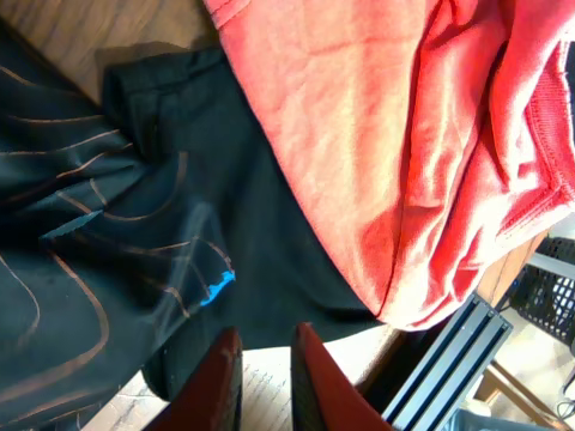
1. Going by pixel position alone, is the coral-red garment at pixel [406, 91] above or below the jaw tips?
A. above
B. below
A.
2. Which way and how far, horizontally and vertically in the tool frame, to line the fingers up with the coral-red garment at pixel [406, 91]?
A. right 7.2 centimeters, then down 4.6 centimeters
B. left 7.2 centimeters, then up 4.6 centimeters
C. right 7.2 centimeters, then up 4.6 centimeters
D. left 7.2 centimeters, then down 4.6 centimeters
C.
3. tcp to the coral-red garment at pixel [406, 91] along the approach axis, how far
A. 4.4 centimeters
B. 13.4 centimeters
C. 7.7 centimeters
B.
